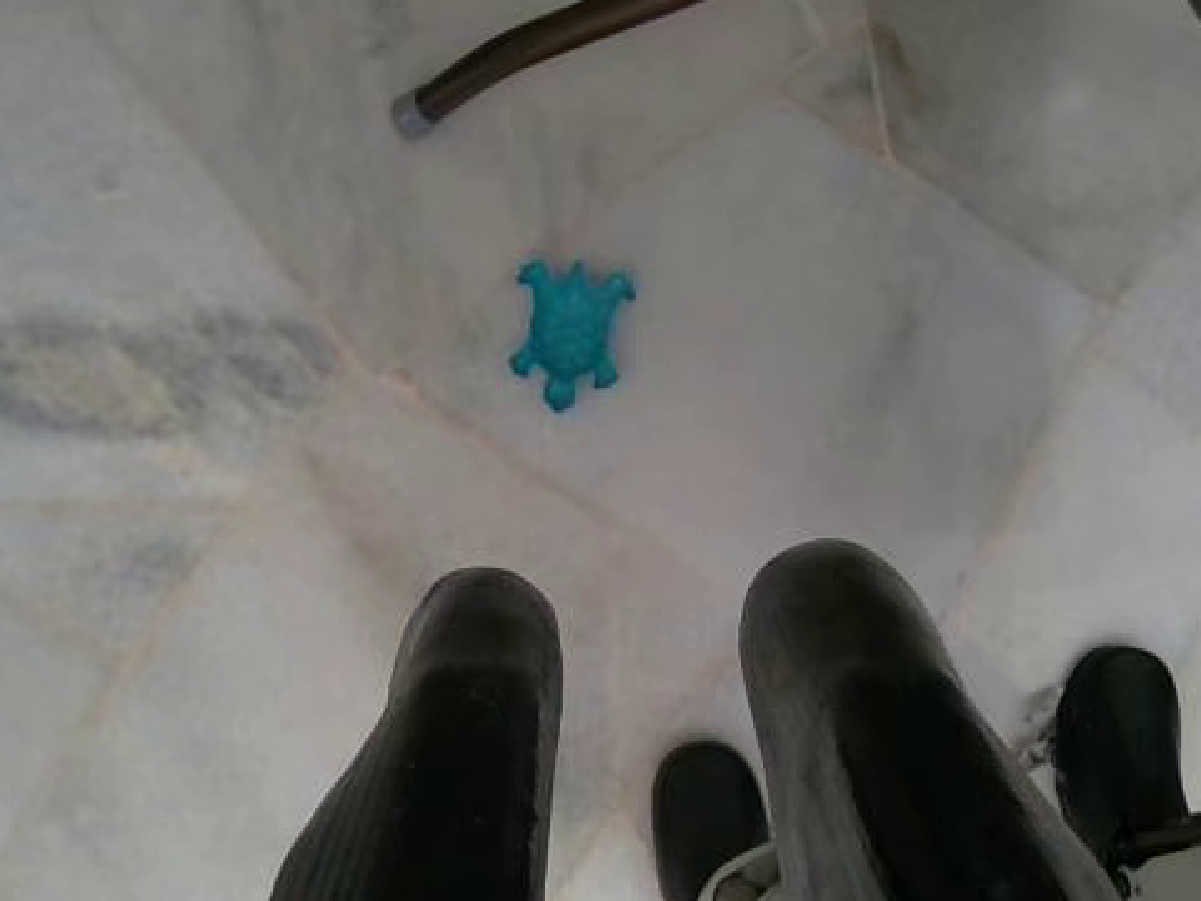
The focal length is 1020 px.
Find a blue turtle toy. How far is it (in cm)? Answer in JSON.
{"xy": [569, 329], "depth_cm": 62.0}
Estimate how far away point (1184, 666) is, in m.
0.632
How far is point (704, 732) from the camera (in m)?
0.632
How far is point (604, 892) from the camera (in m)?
0.632
